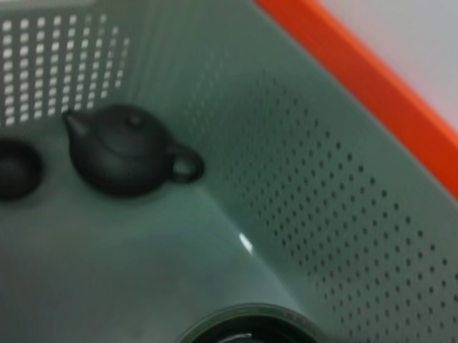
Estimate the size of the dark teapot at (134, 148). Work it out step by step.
True size ≈ 8.5 cm
Opposite edges: (71, 156), (178, 144)
Size in pixels = √((178 − 71)² + (156 − 144)²) = 108 px
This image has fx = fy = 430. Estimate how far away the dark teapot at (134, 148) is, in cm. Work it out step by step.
Depth = focal length × true size ÷ size in pixels = 430 × 8.5 ÷ 108 = 33.8 cm
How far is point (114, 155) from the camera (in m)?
0.323
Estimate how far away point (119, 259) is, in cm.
32.1
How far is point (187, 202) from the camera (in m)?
0.376
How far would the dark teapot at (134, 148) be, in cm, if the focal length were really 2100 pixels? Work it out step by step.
Depth = focal length × true size ÷ size in pixels = 2100 × 8.5 ÷ 108 = 165.3 cm
